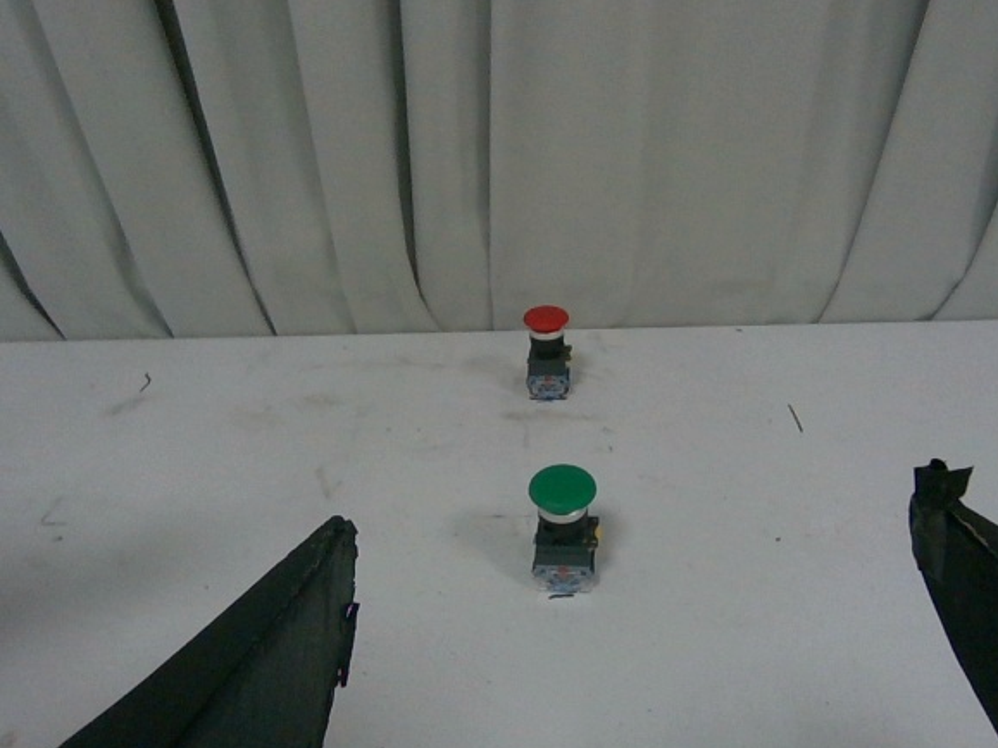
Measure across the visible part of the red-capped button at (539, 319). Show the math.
Physical span ≈ 3.6 cm
Endpoints: (524, 319), (567, 319)
Span in the image = 567 − 524 = 43 px
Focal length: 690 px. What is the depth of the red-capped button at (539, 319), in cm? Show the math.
Distance from the camera = focal length × physical span / span in the image = 690 × 3.6 / 43 = 57.8 cm
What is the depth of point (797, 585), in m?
0.415
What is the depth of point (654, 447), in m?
0.536
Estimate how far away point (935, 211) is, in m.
0.608
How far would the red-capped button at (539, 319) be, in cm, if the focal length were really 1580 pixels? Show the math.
Distance from the camera = focal length × physical span / span in the image = 1580 × 3.6 / 43 = 132.3 cm
